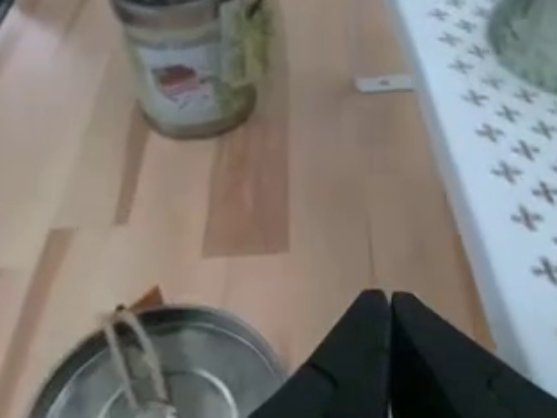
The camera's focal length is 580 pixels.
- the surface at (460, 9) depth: 201 mm
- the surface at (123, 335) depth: 182 mm
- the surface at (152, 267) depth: 309 mm
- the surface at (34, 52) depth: 460 mm
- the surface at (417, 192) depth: 332 mm
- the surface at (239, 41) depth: 335 mm
